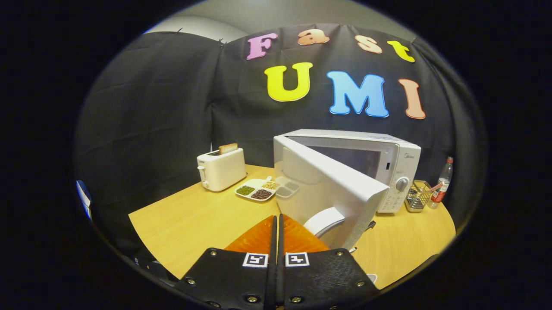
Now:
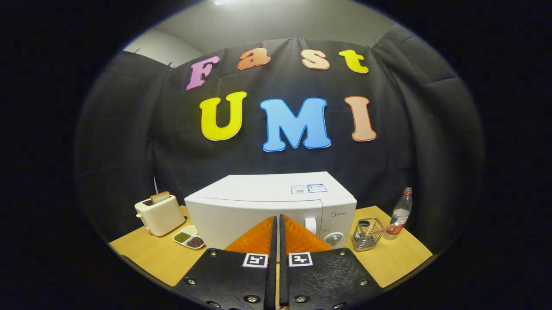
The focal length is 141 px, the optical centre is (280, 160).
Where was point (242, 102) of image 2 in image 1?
[308, 71]
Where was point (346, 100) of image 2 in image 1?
[399, 81]
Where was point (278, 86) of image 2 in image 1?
[340, 61]
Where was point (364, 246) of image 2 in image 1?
[415, 207]
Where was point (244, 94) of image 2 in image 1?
[310, 64]
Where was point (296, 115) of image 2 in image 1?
[359, 86]
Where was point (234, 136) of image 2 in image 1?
[302, 98]
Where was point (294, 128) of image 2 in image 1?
[357, 97]
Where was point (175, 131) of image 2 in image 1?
[238, 94]
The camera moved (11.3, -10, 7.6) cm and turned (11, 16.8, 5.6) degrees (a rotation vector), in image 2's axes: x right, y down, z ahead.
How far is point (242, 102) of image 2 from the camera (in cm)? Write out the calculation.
Match in image 1: (308, 71)
Lens distortion: too large to triangulate
Estimated depth: about 69.6 cm
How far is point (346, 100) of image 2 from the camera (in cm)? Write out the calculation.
Match in image 1: (399, 81)
Lens distortion: too large to triangulate
Estimated depth: about 62.6 cm
